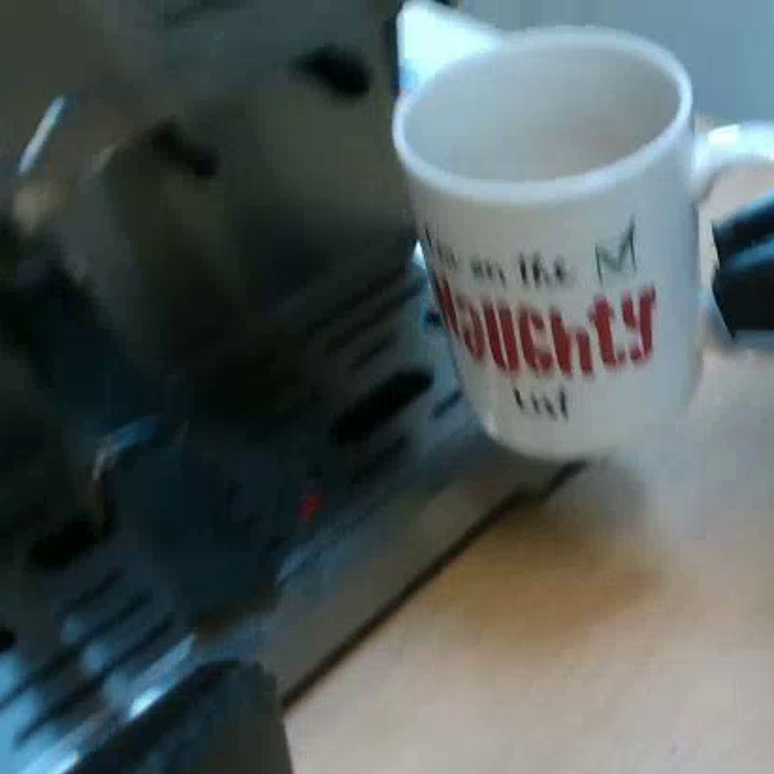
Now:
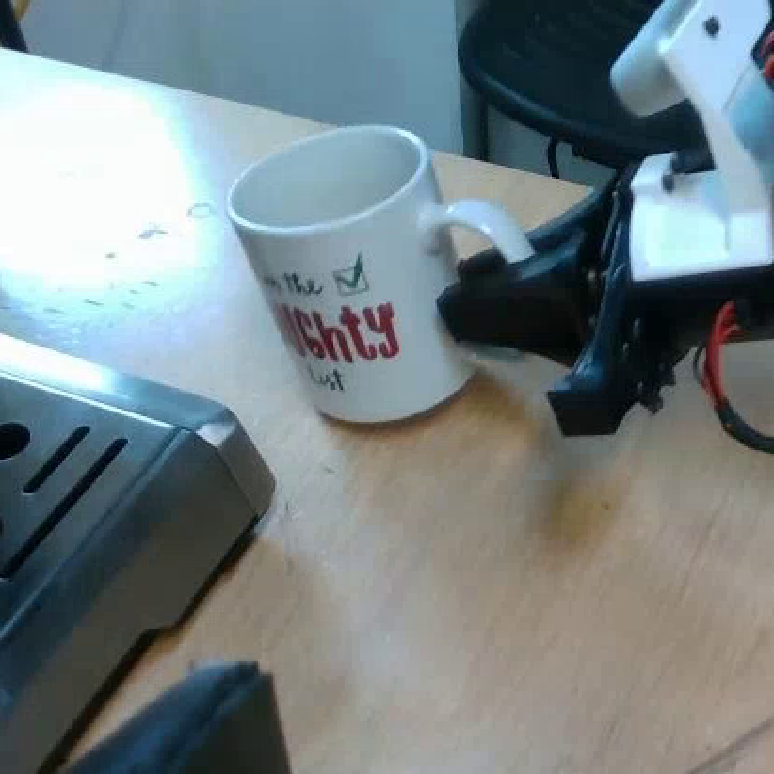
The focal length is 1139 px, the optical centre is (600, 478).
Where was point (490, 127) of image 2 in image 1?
out of view
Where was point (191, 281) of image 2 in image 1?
hidden
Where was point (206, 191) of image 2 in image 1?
hidden
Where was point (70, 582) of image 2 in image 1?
[476, 432]
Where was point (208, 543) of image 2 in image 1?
hidden
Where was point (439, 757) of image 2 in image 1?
[725, 648]
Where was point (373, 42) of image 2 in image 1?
[738, 79]
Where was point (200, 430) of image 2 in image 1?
hidden
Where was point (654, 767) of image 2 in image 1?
out of view
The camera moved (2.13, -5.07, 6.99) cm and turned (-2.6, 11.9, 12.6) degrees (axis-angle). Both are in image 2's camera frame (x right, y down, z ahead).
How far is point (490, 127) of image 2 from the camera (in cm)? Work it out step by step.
Match in image 1: out of view, so can't triangulate
Estimated depth ≈ 132.3 cm
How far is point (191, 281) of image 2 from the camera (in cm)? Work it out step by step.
Match in image 1: hidden, so can't triangulate
Estimated depth ≈ 55.8 cm
